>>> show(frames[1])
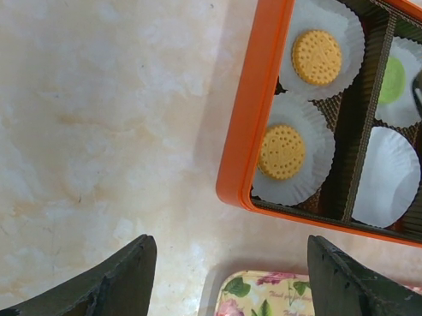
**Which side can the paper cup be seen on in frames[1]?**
right

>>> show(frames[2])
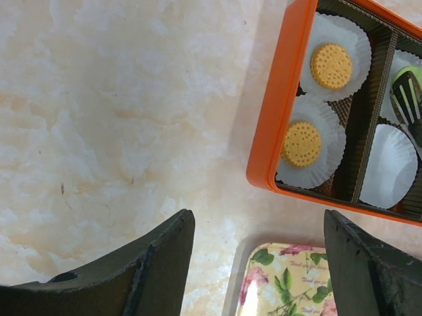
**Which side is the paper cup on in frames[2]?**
right

